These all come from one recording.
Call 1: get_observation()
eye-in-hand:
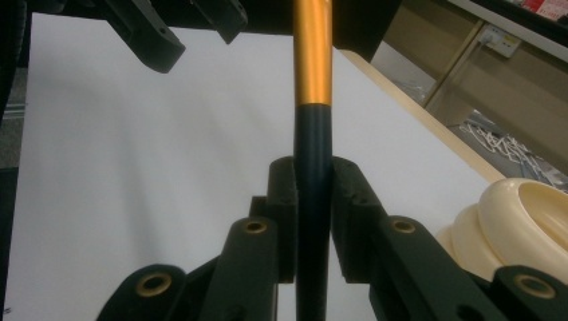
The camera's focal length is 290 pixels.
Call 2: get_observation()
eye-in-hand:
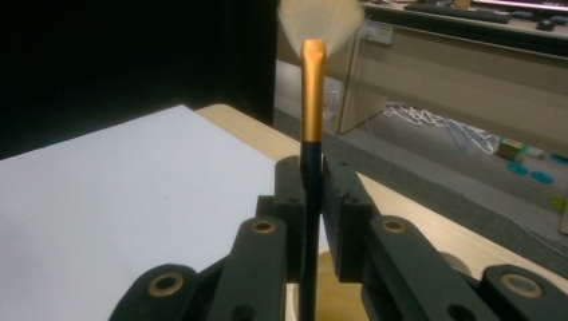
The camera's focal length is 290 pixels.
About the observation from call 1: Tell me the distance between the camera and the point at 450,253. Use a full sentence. Judging by eye, the point at 450,253 is 24.1 cm from the camera.
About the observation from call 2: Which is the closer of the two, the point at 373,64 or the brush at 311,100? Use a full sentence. When the point at 373,64 and the brush at 311,100 are compared by distance to the camera, the closer is the brush at 311,100.
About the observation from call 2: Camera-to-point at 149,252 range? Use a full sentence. The point at 149,252 appears at a camera distance of 31.3 cm.
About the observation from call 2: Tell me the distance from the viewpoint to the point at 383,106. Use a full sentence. The point at 383,106 has a depth from the camera of 210.6 cm.
